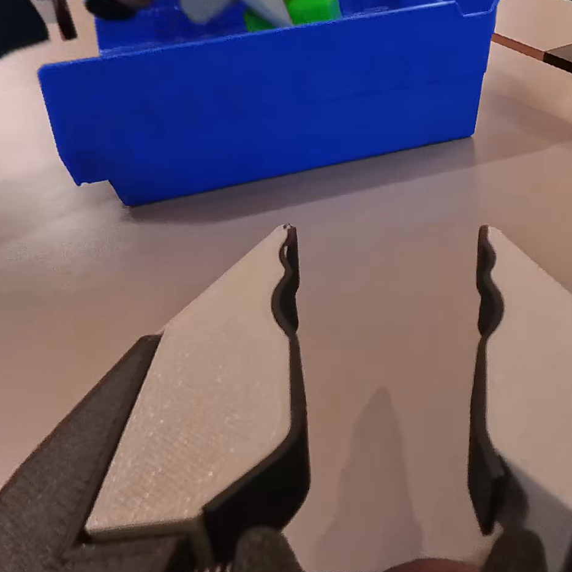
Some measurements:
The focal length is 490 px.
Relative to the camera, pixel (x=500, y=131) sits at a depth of 14.4 inches.
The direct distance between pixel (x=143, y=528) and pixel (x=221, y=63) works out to 11.3 inches.
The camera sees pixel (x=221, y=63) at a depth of 11.9 inches.
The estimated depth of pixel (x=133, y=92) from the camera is 12.3 inches.
